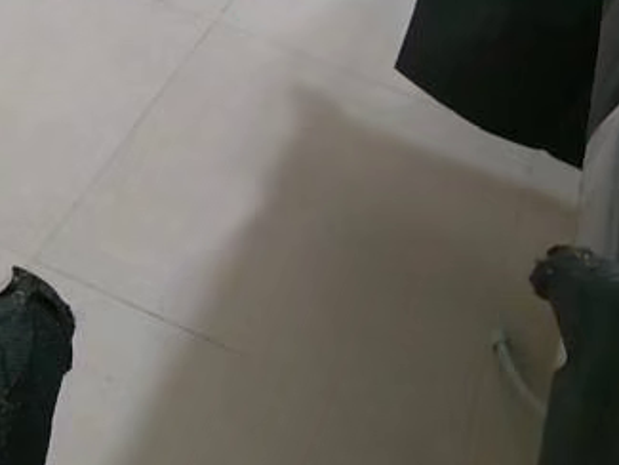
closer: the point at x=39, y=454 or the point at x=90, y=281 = point at x=39, y=454
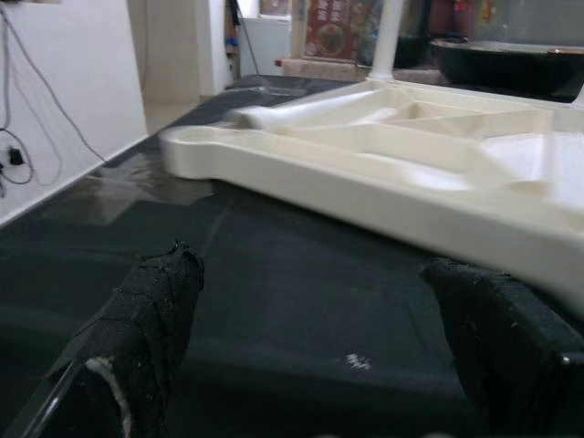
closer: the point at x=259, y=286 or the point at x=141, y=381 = point at x=141, y=381
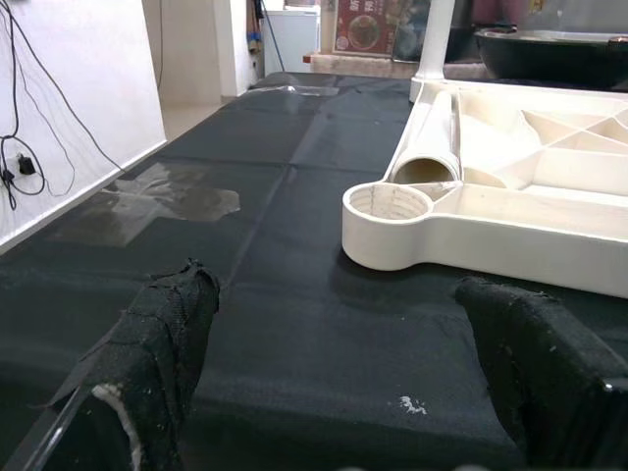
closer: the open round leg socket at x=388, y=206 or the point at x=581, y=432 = point at x=581, y=432
